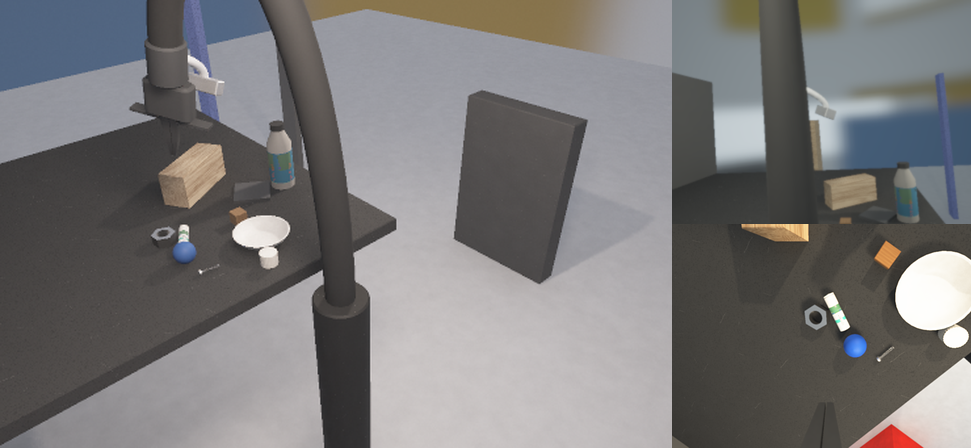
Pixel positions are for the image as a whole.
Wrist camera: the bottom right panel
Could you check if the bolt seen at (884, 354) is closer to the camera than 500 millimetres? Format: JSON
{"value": true}
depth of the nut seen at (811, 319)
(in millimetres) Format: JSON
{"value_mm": 288}
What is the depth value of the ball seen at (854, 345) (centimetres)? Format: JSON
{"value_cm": 24.9}
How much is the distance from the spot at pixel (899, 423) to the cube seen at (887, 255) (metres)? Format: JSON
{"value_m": 1.531}
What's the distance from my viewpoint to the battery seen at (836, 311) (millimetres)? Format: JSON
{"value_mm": 262}
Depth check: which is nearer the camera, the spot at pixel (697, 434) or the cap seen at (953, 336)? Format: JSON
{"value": "cap seen at (953, 336)"}
